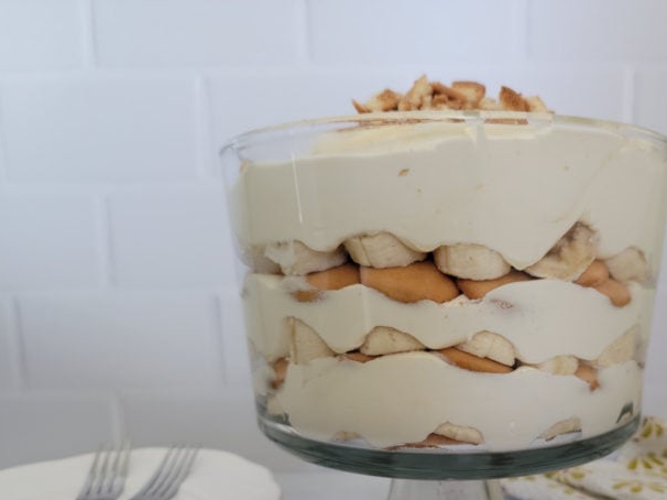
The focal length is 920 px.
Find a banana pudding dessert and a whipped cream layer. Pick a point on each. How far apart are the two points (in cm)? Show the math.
Banana pudding dessert: pixel (450, 272), depth: about 39.7 cm
Whipped cream layer: pixel (460, 187), depth: about 39.0 cm
Gap across the image: about 3.6 cm
Depth gap = 39.7 - 39.0 = 0.7 cm
Straight-line distance = sqrt(gap across the image^2 + depth gap^2) = sqrt(3.6^2 + 0.7^2) = 3.7 cm
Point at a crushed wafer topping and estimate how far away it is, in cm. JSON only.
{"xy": [450, 98], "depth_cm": 48.1}
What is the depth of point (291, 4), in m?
0.71
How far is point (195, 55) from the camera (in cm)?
71.7
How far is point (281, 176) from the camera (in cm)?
41.8
